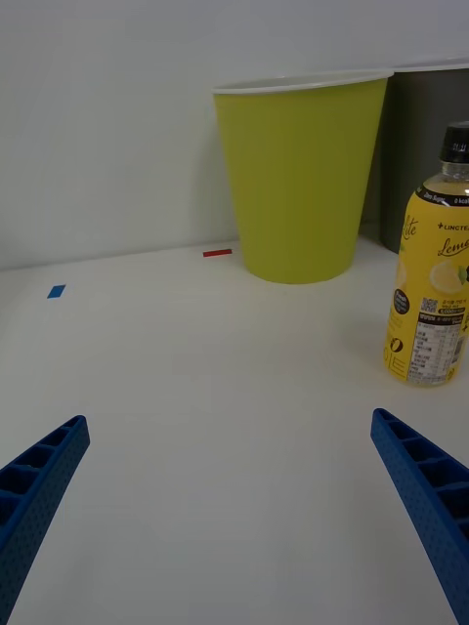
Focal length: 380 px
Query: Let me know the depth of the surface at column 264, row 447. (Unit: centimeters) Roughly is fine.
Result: Close to 30 centimeters.
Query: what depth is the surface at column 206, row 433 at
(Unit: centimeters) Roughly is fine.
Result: Around 32 centimeters.
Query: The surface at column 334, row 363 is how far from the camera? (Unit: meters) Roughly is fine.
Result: Estimated at 0.37 meters.
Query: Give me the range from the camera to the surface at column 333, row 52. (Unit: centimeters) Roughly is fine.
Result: Around 52 centimeters.
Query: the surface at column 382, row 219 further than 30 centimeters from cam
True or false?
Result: True.
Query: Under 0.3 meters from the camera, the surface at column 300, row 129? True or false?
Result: False.
